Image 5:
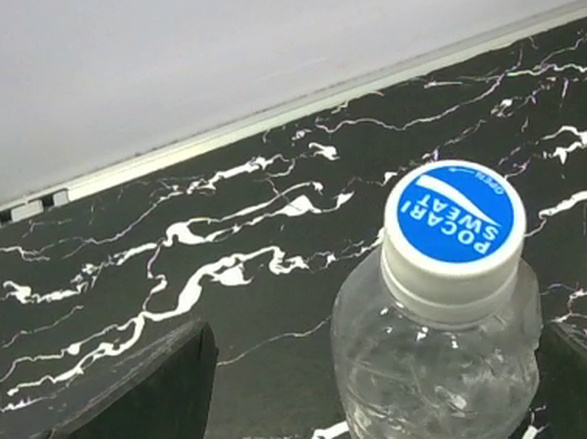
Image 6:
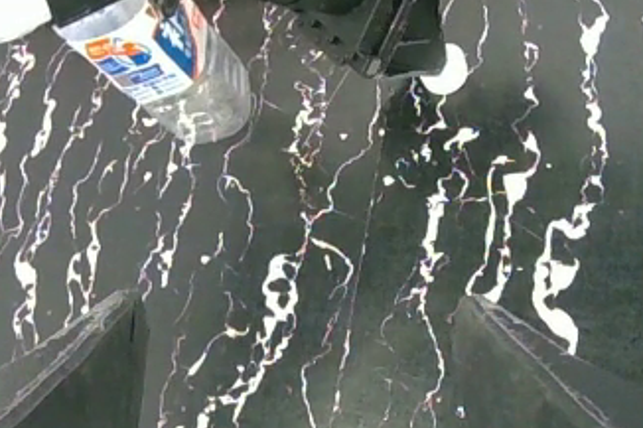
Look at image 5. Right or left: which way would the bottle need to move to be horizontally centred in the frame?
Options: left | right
left
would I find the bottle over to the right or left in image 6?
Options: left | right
left
